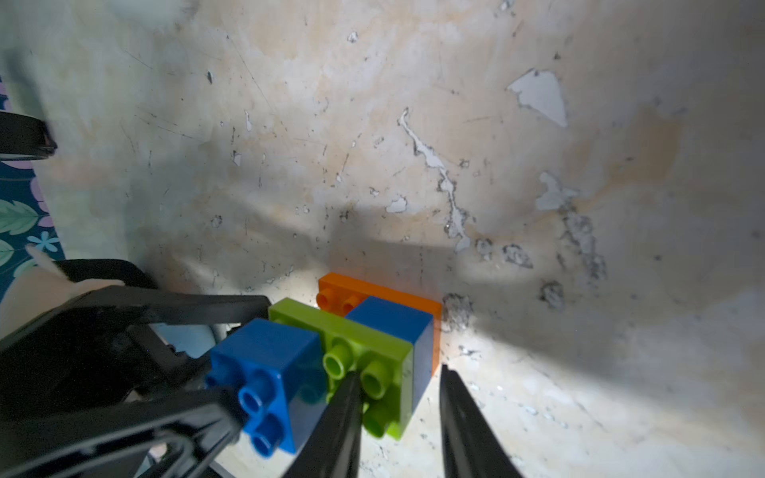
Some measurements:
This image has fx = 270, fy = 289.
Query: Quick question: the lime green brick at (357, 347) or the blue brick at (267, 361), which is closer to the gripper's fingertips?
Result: the lime green brick
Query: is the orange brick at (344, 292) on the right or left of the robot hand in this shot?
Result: left
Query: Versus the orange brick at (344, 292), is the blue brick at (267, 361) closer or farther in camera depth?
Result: closer
